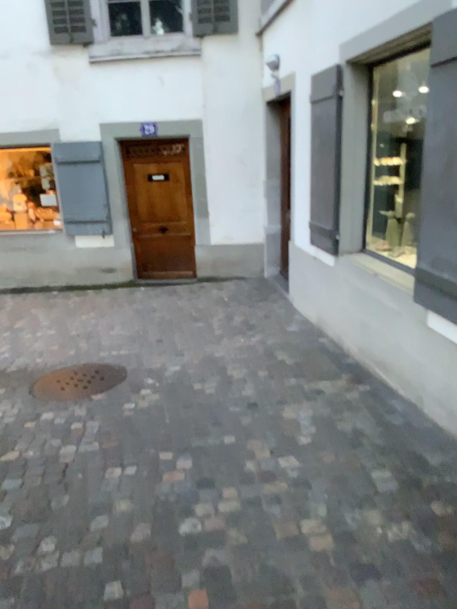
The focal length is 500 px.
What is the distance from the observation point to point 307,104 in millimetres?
4387

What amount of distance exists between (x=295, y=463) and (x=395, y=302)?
1239 mm

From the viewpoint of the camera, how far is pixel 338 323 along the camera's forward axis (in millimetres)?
4227

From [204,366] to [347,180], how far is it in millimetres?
1832

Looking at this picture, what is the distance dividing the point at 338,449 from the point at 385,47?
8.00ft

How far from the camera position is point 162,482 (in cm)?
246

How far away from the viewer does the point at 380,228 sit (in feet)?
13.4

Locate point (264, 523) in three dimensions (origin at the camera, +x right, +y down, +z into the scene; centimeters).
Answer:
(15, 95, 211)

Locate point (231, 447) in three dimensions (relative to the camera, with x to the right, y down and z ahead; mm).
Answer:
(18, 816, 2738)

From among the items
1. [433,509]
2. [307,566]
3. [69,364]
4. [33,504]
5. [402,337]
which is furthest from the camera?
[69,364]

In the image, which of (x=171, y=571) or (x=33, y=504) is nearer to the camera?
(x=171, y=571)

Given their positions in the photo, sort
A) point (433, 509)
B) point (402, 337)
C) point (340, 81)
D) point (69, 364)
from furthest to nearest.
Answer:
point (69, 364)
point (340, 81)
point (402, 337)
point (433, 509)

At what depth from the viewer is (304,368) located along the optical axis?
3.80 meters

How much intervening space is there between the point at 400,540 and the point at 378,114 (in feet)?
10.1

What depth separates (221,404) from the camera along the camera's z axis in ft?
10.8

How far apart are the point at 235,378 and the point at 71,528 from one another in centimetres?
176

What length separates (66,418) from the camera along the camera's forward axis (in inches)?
130

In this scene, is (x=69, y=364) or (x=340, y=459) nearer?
(x=340, y=459)

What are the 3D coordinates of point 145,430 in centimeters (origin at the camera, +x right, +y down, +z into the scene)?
(-50, 80, 303)

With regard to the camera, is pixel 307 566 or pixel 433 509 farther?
pixel 433 509

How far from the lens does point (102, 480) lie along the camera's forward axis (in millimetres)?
2531

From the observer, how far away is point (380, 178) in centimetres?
394

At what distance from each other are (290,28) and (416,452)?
13.3 feet
